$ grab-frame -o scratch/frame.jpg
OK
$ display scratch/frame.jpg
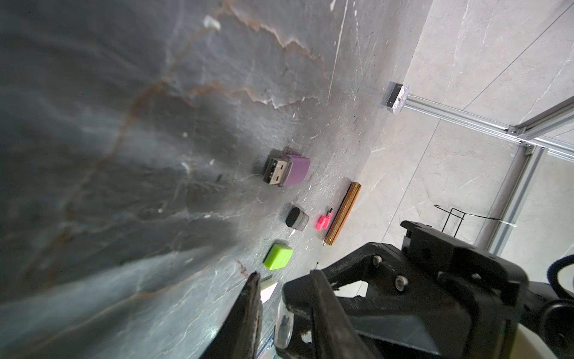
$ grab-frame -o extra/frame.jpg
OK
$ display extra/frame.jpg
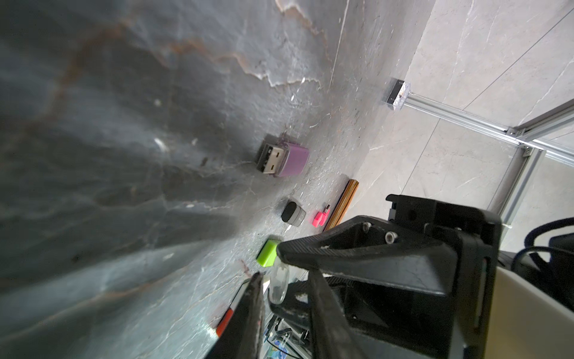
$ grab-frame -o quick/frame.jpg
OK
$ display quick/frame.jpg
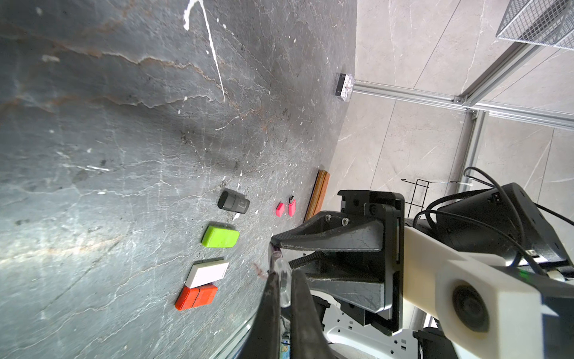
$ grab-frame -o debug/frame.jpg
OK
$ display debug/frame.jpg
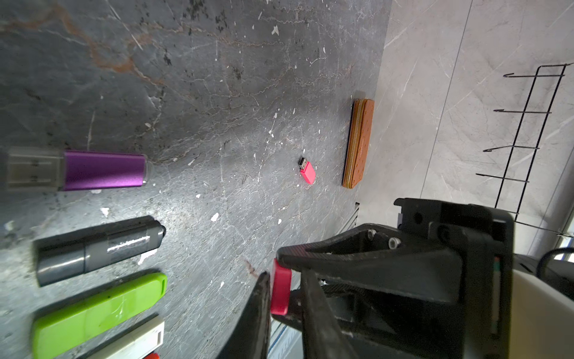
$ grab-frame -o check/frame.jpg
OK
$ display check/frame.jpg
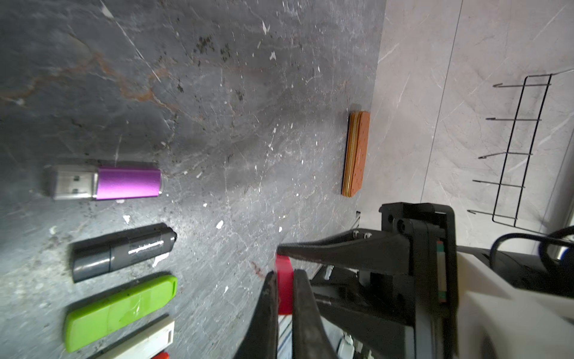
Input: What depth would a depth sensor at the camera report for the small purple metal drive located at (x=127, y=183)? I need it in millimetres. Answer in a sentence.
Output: The range from the camera to the small purple metal drive located at (x=127, y=183) is 116 millimetres.
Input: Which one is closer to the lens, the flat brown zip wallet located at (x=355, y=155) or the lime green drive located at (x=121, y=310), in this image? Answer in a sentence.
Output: For the flat brown zip wallet located at (x=355, y=155) versus the lime green drive located at (x=121, y=310), closer to the camera is the lime green drive.
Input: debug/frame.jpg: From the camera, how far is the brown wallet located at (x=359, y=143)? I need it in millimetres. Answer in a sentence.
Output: Looking through the camera, the brown wallet located at (x=359, y=143) is about 446 millimetres away.
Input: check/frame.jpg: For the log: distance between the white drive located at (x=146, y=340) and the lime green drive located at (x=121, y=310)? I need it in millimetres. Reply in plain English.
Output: Straight-line distance, the white drive located at (x=146, y=340) to the lime green drive located at (x=121, y=310): 34 millimetres.
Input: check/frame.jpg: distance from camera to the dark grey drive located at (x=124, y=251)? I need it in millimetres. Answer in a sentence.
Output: The dark grey drive located at (x=124, y=251) sits 120 millimetres from the camera.
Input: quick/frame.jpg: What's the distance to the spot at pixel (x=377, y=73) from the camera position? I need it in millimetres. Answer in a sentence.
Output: The scene depth at the spot at pixel (x=377, y=73) is 796 millimetres.
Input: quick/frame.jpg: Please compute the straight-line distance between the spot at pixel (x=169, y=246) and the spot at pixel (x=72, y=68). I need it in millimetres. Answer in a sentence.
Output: The segment joining the spot at pixel (x=169, y=246) and the spot at pixel (x=72, y=68) has a length of 120 millimetres.
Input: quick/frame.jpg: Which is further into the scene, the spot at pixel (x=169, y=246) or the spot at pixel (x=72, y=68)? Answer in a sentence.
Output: Depth comparison of the spot at pixel (x=169, y=246) and the spot at pixel (x=72, y=68): the farther is the spot at pixel (x=169, y=246).
